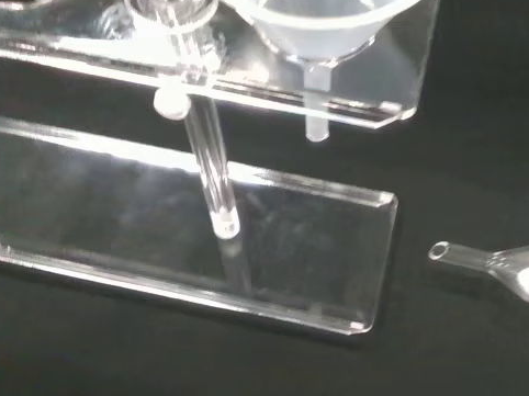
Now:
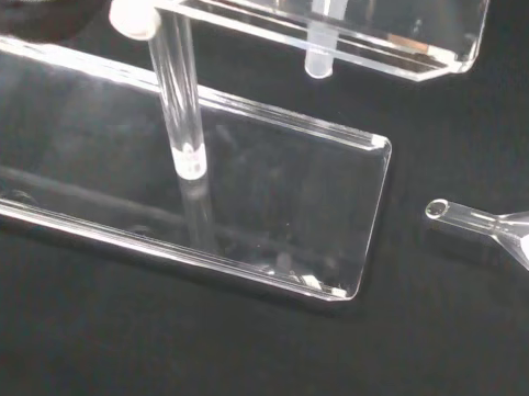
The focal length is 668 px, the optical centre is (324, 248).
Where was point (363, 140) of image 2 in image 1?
[373, 198]
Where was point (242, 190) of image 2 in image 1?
[270, 245]
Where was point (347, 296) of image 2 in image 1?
[364, 328]
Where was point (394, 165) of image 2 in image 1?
[402, 216]
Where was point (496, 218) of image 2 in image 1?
[491, 256]
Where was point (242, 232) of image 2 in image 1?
[271, 279]
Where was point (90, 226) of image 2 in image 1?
[143, 280]
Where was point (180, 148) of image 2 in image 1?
[216, 211]
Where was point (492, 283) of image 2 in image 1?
[493, 313]
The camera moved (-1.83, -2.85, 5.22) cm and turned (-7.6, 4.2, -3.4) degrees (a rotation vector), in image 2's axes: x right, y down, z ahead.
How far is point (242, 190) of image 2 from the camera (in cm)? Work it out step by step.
In image 1: (270, 245)
Lens distortion: small
With the camera's turn undone = (270, 245) rotated by (7.6, -4.2, 3.4) degrees = (222, 151)
Shift in y = 151 - 190 = -39 px
Pixels from centre = 151 - 248 = -97 px
Depth = (focal length * move down - pixels from centre * move ahead) / shift = (668 * (-2.85) - (-97) * 5.22) / (-39) = (-1903.8 - (-506.34)) / (-39) = -1397.46 / (-39) = 35.8 cm
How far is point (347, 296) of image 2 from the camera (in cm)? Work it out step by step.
In image 1: (364, 328)
Lens distortion: small
With the camera's turn undone = (364, 328) rotated by (7.6, -4.2, 3.4) degrees = (313, 240)
Shift in y = 240 - 296 = -56 px
Pixels from centre = 240 - 248 = -8 px
Depth = (focal length * move down - pixels from centre * move ahead) / shift = (668 * (-2.85) - (-8) * 5.22) / (-56) = (-1903.8 - (-41.76)) / (-56) = -1862.04 / (-56) = 33.3 cm
